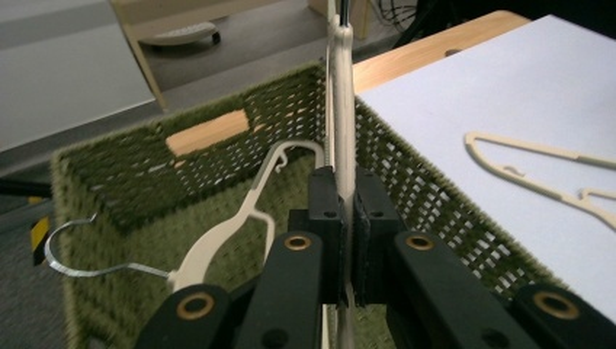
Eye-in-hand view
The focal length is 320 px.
Prompt: For this image, determine the depth of the basket at <131, 181>. Measure in cm. No need to be exact. Answer in JSON.
Response: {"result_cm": 31}

Prompt: Of the point at <310, 89> and the point at <329, 281>, which lies nearer to the camera? Answer in JSON.
Response: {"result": "point at <329, 281>"}

Prompt: Quick one: depth of the point at <37, 304> (cm)? No need to be exact. Answer in JSON.
Response: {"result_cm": 96}

Prompt: How far is the point at <310, 89> away from the basket at <131, 181> (cm)? No need to be exact. Answer in JSON.
Response: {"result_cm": 21}

Prompt: How far is the point at <574, 85> to the point at <394, 275> (cm)? No need to be exact. Answer in JSON.
Response: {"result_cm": 61}

Prompt: the depth at the point at <532, 176> (cm)? No need to be exact. Answer in JSON.
Response: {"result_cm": 38}

